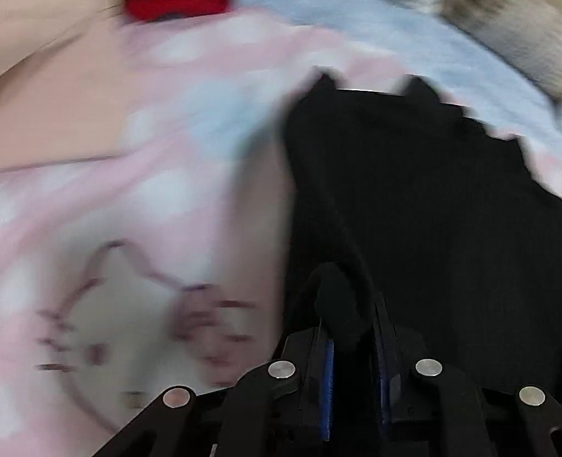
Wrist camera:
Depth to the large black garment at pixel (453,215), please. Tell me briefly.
I'd estimate 24.7 centimetres.

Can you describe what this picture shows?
A black gripper is at a piece of black cloth lying on a pink and white bedspread printed with a cartoon cat, with a peach-coloured item and something red near the top.

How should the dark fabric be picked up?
Pinch a raised fold and lift gently

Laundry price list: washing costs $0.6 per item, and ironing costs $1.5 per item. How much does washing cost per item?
Washing costs $0.6 per item.

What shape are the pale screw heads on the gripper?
Round

